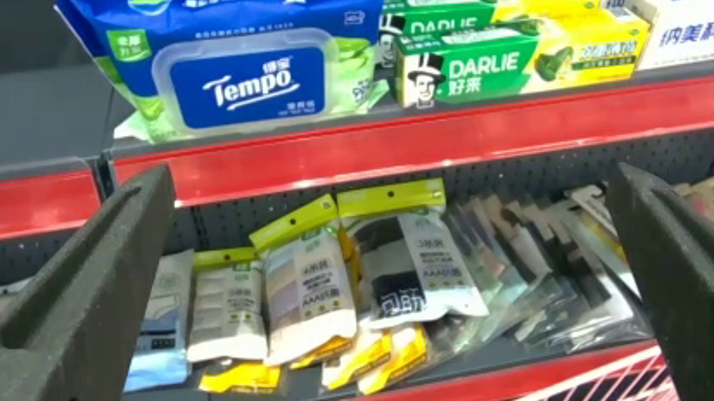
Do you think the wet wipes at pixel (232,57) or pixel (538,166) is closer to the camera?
Looks like the wet wipes at pixel (232,57).
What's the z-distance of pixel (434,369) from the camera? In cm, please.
I'd estimate 90 cm.
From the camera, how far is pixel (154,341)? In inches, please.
29 in, roughly.
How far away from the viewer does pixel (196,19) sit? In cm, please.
About 34 cm from the camera.
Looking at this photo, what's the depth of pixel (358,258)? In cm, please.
87 cm or so.
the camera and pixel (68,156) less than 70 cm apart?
Yes.
